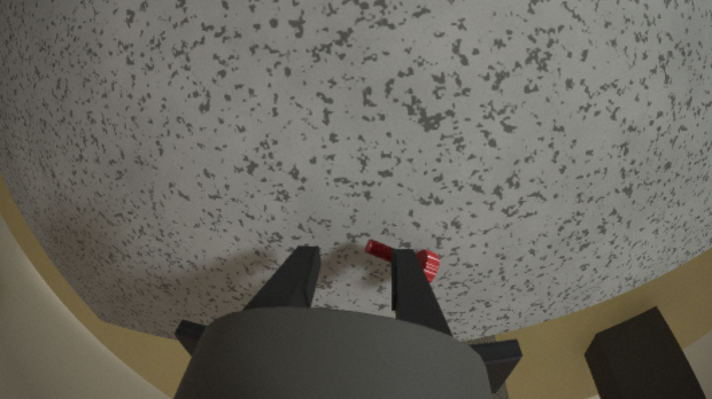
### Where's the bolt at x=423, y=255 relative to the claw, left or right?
right

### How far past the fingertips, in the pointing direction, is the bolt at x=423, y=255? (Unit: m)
0.009 meters

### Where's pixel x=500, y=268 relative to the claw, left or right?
right

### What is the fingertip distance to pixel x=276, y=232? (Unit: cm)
3.8 centimeters

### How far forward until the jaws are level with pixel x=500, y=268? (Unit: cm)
1.4 centimeters

